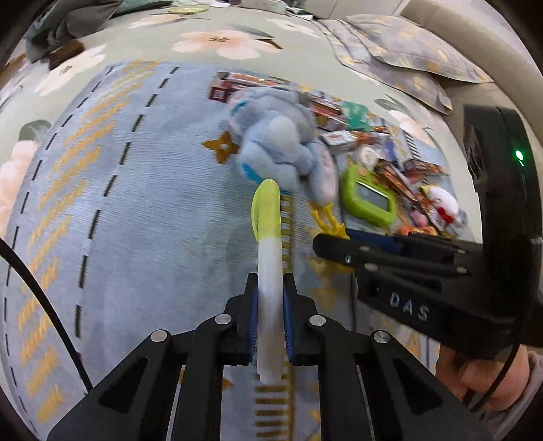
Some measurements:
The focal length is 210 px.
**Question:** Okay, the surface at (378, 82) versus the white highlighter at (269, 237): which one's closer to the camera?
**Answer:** The white highlighter at (269, 237)

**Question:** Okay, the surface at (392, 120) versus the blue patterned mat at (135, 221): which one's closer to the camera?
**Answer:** The blue patterned mat at (135, 221)

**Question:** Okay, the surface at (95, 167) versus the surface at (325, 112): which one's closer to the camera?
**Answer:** The surface at (95, 167)

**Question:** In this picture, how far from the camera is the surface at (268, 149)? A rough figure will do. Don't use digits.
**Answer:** One hundred forty-one millimetres

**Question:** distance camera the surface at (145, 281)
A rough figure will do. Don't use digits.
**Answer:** One hundred twenty-four millimetres

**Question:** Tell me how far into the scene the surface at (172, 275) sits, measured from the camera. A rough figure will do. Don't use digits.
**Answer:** One hundred thirty-two millimetres

